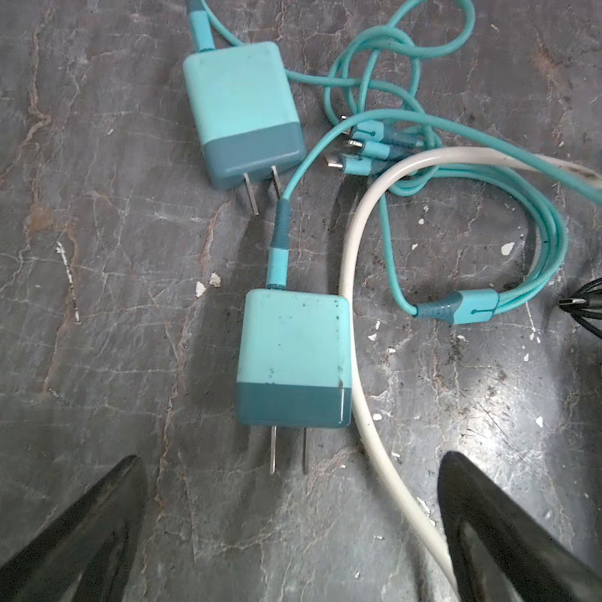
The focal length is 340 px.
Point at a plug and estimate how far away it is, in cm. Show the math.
Location: (239, 91)
Edge pixels: (190, 99), (285, 73)
Size in the image = √((285 - 190)² + (99 - 73)²) = 98 px
Real size ≈ 4.0 cm
Distance from the camera = focal length · real size / size in the image = 340 · 4.0 / 98 = 13.9 cm
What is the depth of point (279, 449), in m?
0.137
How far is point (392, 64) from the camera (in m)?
0.189
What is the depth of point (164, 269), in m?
0.147
